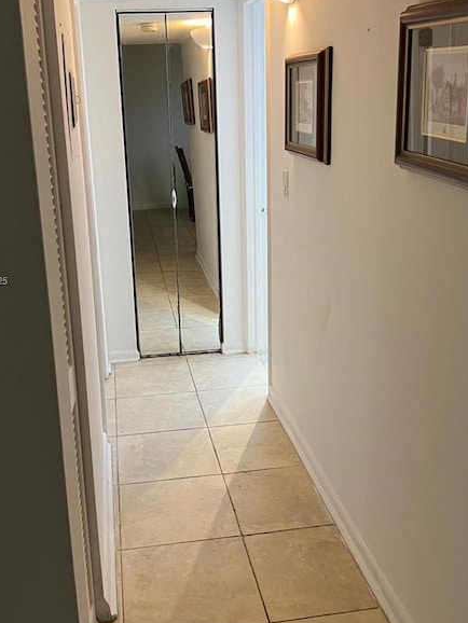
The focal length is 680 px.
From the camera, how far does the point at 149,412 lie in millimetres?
3463

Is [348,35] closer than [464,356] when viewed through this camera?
No

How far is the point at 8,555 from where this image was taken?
52.6 inches

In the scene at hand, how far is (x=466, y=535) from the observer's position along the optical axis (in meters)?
1.62

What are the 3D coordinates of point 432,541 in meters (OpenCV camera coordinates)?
(0.51, 0.59, 1.80)

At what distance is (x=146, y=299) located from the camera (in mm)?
4208

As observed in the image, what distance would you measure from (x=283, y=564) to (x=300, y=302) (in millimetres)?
1040

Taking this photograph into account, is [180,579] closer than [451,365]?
No

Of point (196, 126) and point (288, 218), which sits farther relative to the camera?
point (196, 126)

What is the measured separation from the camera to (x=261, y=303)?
13.7 feet

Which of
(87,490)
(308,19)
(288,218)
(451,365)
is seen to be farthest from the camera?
(288,218)

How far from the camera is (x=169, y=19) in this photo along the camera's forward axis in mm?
3687

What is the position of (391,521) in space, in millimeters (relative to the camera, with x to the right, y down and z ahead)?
(466, 619, 2064)

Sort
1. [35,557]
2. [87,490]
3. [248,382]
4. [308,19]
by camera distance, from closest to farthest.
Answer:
[35,557] → [87,490] → [308,19] → [248,382]

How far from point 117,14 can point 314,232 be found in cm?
192

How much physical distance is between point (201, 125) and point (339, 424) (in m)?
2.13

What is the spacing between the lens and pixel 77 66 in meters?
2.98

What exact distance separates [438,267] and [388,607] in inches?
43.4

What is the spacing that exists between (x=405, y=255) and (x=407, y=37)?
0.54 meters

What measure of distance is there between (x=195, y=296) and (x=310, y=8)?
7.06ft

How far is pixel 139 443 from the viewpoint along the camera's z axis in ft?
10.3

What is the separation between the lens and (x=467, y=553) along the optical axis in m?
1.62

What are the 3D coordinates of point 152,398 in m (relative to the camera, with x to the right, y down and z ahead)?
(-0.43, 0.46, 3.63)
